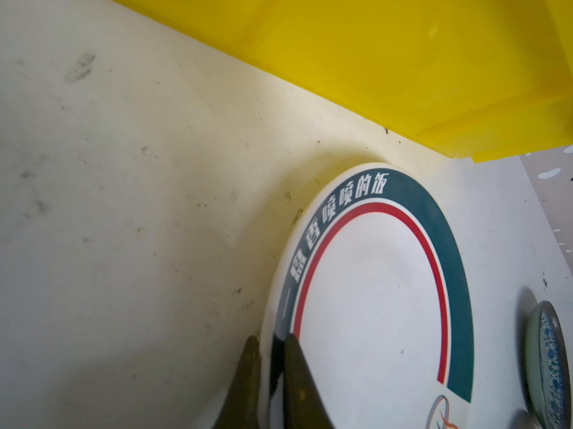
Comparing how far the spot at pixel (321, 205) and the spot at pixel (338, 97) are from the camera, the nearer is the spot at pixel (321, 205).
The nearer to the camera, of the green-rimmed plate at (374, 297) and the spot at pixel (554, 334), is the green-rimmed plate at (374, 297).
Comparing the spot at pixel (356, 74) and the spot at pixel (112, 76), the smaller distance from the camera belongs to the spot at pixel (112, 76).
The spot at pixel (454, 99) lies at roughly 14.1 cm from the camera.
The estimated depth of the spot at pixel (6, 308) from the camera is 5.7 cm.
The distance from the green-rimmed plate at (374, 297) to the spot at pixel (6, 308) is 14.8 cm.
